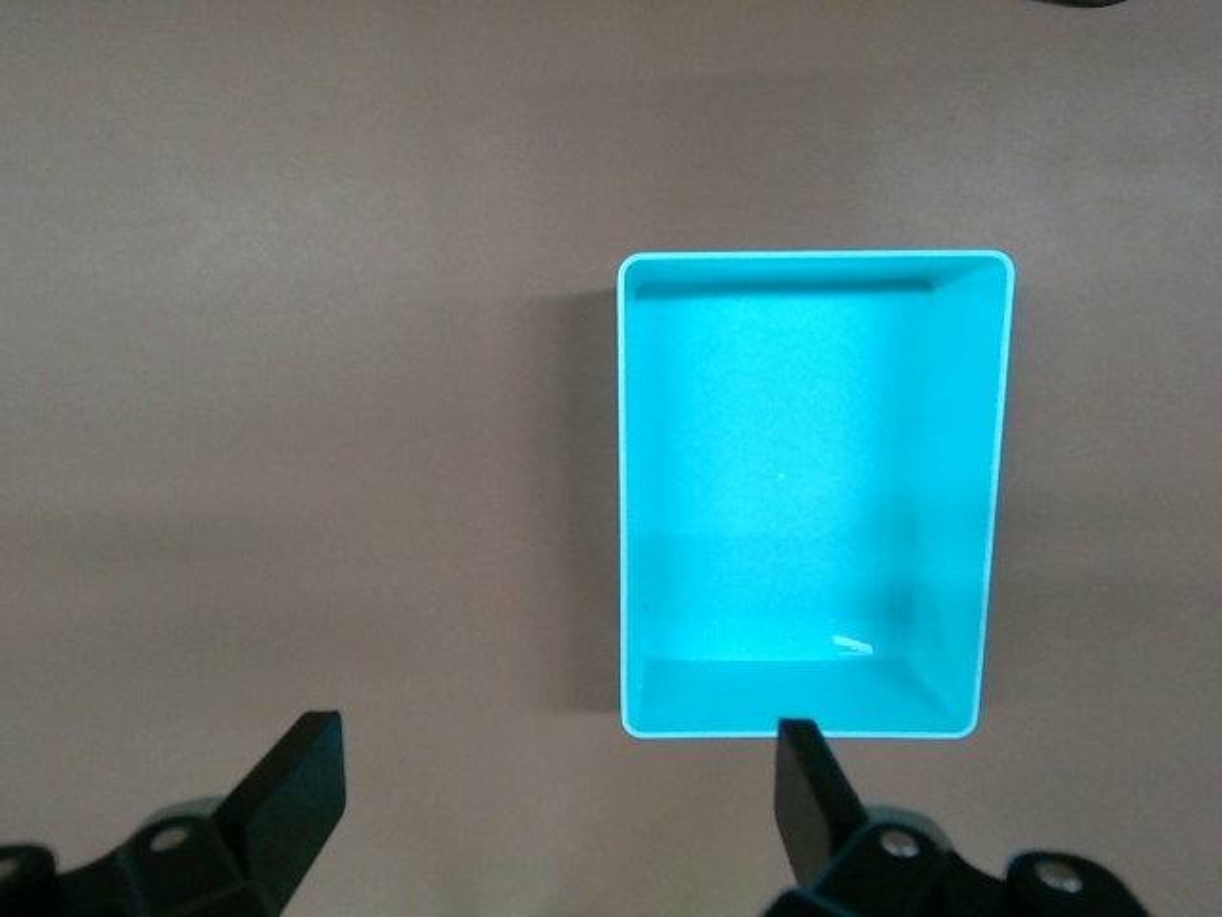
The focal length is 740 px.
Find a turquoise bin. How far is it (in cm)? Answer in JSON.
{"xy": [812, 396], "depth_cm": 55.0}
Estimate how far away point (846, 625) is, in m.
0.578
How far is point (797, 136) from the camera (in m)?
0.524
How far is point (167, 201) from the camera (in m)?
0.545
